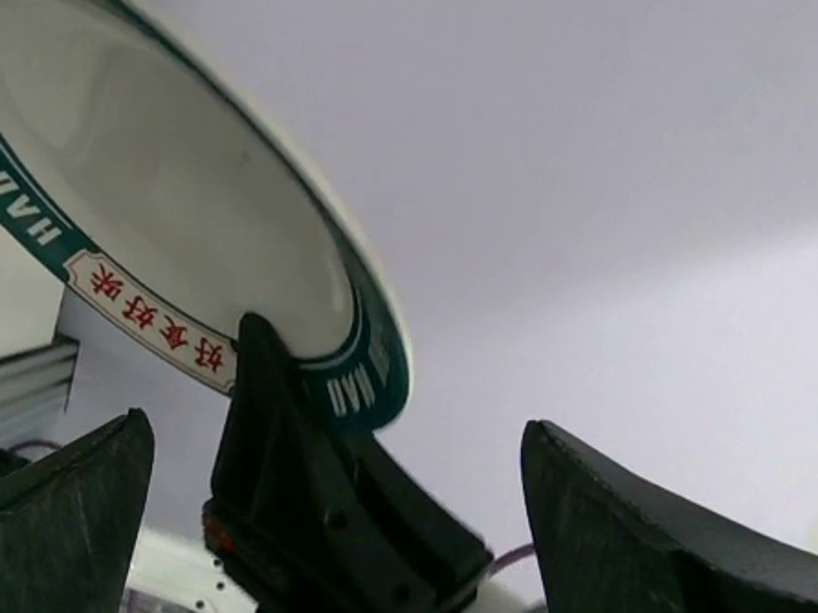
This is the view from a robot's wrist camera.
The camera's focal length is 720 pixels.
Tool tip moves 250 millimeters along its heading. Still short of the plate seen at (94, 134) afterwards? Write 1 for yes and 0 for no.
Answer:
0
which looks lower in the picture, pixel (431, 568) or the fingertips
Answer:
pixel (431, 568)
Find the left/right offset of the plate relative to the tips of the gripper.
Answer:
left by 84 millimeters
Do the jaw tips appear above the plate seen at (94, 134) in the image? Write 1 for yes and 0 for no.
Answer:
0
